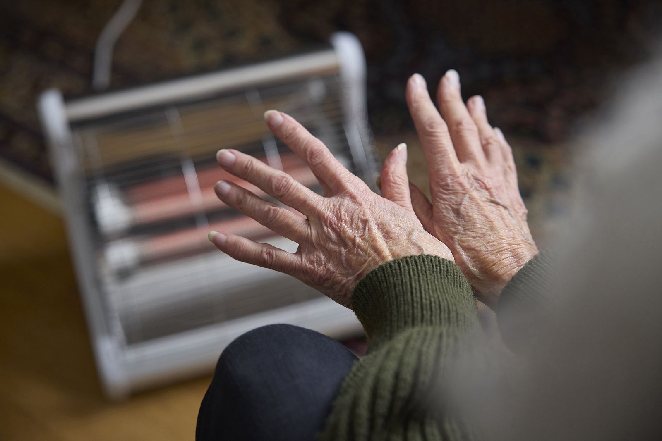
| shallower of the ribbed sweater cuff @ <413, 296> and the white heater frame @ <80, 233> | the ribbed sweater cuff |
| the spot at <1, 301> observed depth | 44 inches |
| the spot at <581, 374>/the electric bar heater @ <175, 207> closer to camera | the spot at <581, 374> |
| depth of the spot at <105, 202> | 37 inches |
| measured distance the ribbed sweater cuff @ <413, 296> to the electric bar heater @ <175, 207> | 16 inches |
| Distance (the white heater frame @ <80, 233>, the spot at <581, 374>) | 23 inches |
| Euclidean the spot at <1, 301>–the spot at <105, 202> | 11 inches |
